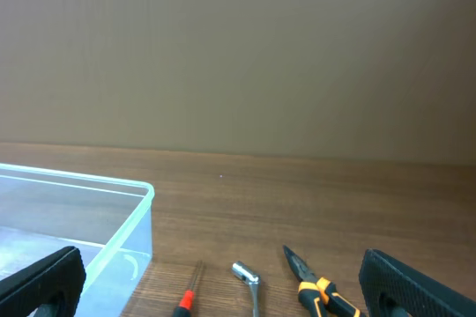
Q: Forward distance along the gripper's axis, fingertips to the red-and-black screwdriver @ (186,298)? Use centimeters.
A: Approx. 12.8 centimeters.
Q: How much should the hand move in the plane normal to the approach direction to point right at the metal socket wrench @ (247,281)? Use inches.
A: Shift 1.0 inches to the right and 7.2 inches down.
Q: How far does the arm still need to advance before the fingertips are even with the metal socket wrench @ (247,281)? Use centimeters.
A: 15.8 centimeters along the approach axis.
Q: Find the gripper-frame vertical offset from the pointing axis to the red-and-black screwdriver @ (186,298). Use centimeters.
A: Shift 17.5 centimeters down.
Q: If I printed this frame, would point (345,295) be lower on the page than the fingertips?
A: Yes.
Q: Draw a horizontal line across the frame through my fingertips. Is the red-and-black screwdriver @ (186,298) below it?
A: Yes.
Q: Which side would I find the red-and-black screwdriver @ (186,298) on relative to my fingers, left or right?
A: It's left for the red-and-black screwdriver @ (186,298).
